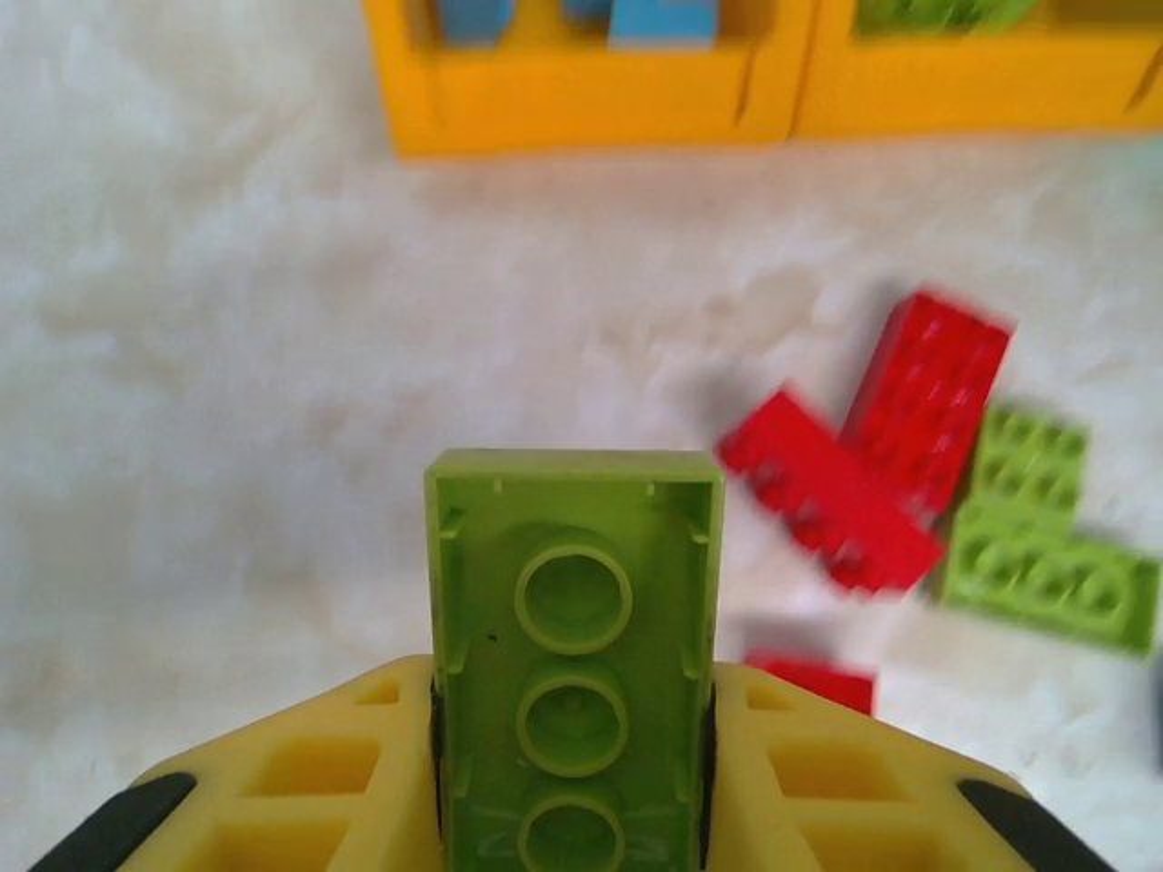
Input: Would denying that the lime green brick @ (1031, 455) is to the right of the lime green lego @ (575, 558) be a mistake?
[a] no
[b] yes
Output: b
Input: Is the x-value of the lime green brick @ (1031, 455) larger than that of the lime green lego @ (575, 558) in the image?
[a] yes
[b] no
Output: a
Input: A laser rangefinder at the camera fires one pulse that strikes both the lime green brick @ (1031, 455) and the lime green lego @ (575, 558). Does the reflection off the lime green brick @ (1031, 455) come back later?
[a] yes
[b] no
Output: a
